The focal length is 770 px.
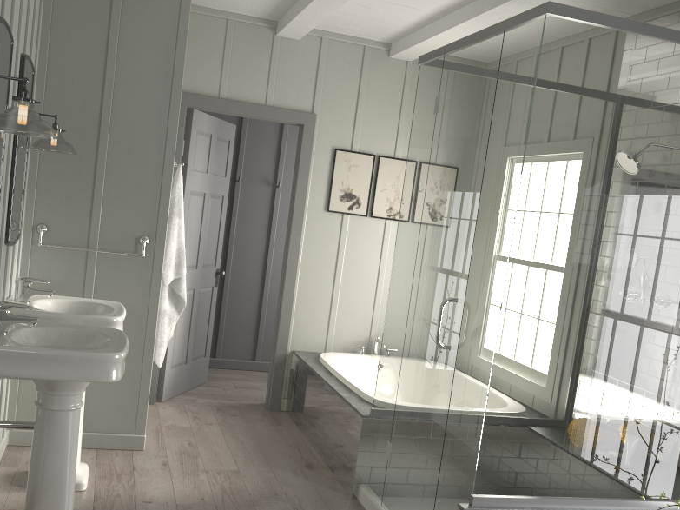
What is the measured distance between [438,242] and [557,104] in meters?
0.88

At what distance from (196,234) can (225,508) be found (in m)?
2.47

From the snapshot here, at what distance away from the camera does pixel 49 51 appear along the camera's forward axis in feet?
13.5

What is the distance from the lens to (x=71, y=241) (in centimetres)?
421

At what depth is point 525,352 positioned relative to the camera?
2.95 m

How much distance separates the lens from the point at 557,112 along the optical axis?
9.51 ft

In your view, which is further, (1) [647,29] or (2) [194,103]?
(2) [194,103]

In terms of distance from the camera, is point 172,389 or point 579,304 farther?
point 172,389

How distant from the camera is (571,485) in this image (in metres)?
3.06

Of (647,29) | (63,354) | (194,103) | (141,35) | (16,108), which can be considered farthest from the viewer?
(194,103)

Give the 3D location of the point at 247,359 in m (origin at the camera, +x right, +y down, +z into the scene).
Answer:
(-0.84, 0.95, 6.93)

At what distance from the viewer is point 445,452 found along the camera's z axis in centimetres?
321

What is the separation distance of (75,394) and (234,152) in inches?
161

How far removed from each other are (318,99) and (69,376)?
3340 mm

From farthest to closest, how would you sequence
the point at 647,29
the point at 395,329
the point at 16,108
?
the point at 395,329 > the point at 647,29 > the point at 16,108

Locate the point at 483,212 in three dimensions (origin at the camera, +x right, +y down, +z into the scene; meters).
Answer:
(0.58, -0.17, 3.13)

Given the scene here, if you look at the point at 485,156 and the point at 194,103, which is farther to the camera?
the point at 194,103

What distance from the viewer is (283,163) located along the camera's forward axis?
6.85 m

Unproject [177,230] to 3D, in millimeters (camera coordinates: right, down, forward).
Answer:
(-945, -141, 4461)

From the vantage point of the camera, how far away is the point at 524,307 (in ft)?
9.62

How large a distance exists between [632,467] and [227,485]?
6.72 ft

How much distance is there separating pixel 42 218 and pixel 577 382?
9.45 ft

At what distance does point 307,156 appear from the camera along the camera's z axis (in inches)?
219
